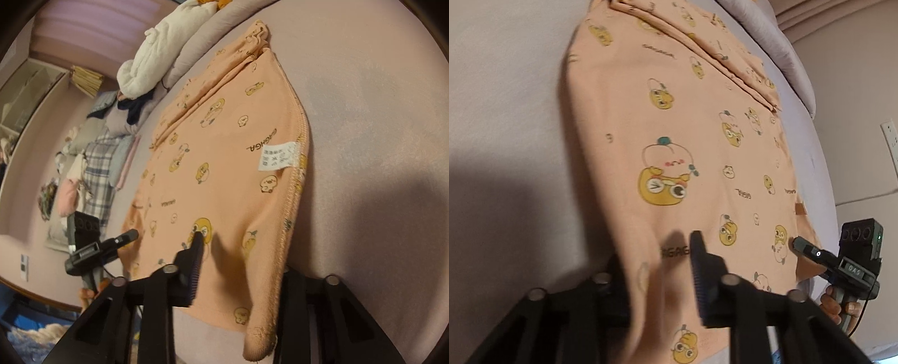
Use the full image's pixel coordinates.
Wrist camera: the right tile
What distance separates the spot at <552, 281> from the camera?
That's 0.077 meters.
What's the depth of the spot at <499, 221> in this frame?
0.069 meters.
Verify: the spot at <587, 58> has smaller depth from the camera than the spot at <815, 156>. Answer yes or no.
yes
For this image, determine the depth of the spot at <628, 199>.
I'd estimate 0.110 meters.
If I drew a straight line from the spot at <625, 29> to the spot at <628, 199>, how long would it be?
Somewhere around 0.151 meters.
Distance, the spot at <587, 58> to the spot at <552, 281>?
~0.125 meters
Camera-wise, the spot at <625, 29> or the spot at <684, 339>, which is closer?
It looks like the spot at <684, 339> is nearer.
